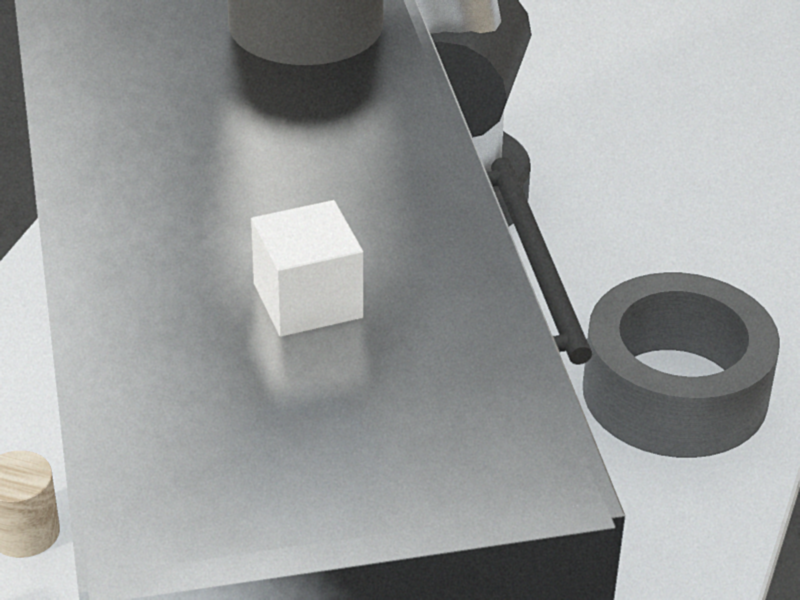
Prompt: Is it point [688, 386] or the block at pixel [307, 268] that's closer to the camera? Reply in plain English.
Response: The block at pixel [307, 268], by the look of it.

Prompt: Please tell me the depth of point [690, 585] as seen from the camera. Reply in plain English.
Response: About 103.8cm.

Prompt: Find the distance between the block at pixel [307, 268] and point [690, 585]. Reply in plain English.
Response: Straight line: 38.9cm.

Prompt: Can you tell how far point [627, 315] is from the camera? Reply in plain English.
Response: Point [627, 315] sits about 114.5cm away.

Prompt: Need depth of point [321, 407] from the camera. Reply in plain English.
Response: The depth is 73.2cm.

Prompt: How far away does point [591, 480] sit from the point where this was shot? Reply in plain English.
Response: Around 70.5cm.

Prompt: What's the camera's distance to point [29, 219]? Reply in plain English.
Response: The camera is 265.2cm from point [29, 219].

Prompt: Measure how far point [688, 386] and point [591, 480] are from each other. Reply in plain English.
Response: approx 39.5cm

